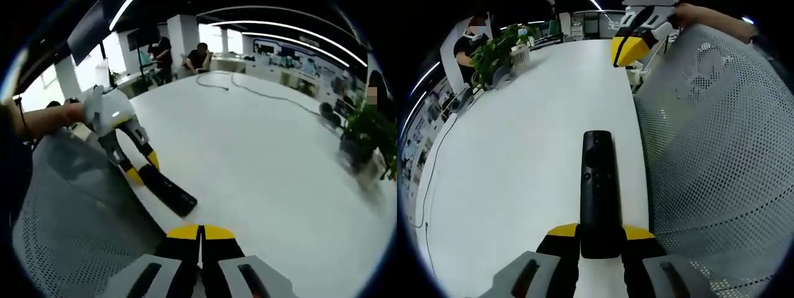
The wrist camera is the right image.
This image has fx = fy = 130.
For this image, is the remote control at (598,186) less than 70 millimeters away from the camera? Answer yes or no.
No
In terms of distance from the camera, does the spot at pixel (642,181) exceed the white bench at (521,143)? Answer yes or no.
No
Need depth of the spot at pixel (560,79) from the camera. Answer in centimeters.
30.4 centimeters
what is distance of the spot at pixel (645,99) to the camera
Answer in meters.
0.209 meters
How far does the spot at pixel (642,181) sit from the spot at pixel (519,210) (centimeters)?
15.6 centimeters
